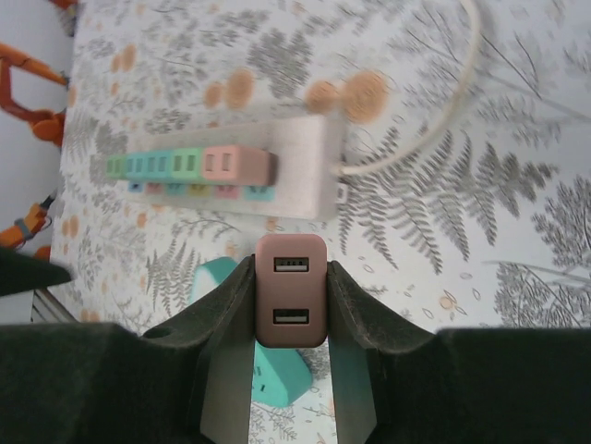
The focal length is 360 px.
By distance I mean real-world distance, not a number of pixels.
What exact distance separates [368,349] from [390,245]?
232 millimetres

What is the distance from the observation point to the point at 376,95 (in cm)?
26.9

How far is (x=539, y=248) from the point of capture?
0.201m

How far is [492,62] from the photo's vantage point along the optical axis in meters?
0.220

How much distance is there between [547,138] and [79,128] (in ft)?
2.243

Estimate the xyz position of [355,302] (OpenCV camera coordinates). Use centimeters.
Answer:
(1.5, 2.2, 9.5)

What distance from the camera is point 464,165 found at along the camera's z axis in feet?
0.749

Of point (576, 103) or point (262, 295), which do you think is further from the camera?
point (576, 103)

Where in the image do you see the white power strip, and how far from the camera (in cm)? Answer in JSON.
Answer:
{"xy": [309, 171], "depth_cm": 26.7}

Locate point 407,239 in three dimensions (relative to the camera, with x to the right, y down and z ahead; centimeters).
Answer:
(7.6, 1.3, 25.0)

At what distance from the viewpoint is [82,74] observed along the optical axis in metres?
0.631

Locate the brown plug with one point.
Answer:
(291, 319)

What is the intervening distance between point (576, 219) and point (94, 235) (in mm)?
609

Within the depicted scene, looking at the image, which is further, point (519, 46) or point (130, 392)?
point (519, 46)

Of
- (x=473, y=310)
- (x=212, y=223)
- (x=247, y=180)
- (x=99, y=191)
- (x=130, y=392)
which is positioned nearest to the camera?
(x=130, y=392)

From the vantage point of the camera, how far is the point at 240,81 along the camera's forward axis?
36.6 centimetres

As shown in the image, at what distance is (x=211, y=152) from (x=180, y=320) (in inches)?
8.01

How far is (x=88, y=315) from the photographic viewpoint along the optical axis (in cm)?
58.1

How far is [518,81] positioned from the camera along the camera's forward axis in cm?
21.1
